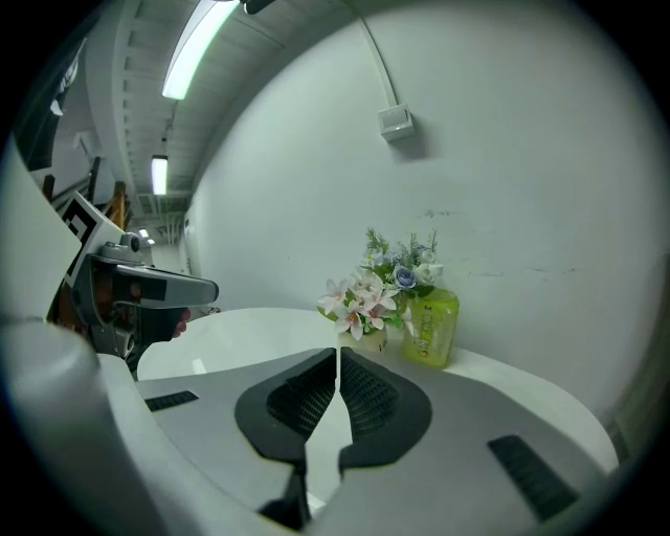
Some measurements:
The spot at pixel (326, 342) — depth?
1. 199 mm
2. 98 mm
3. 406 mm
3
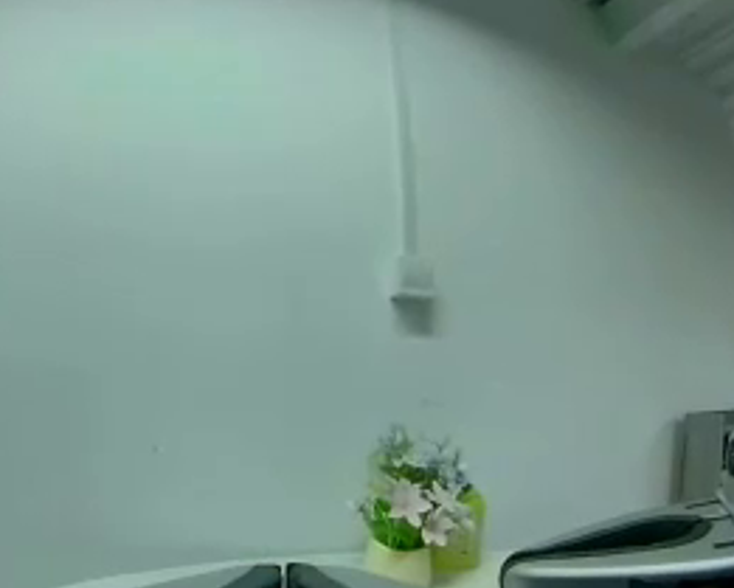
The spot at pixel (589, 282) — depth?
1. 653 mm
2. 1208 mm
2
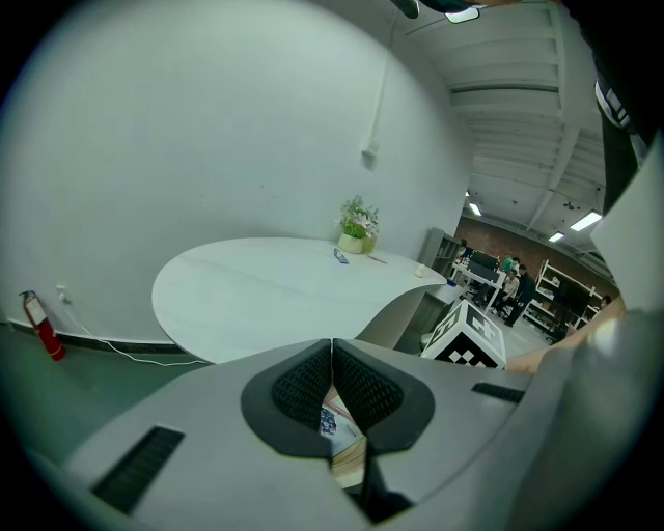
The spot at pixel (336, 182) — depth?
1. 502 mm
2. 317 mm
3. 794 mm
4. 200 mm
3
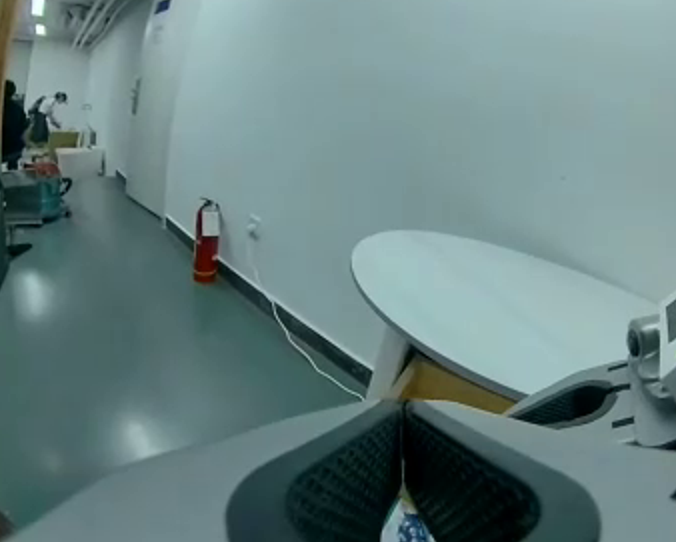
The spot at pixel (323, 417) — depth?
1. 95 mm
2. 51 mm
1
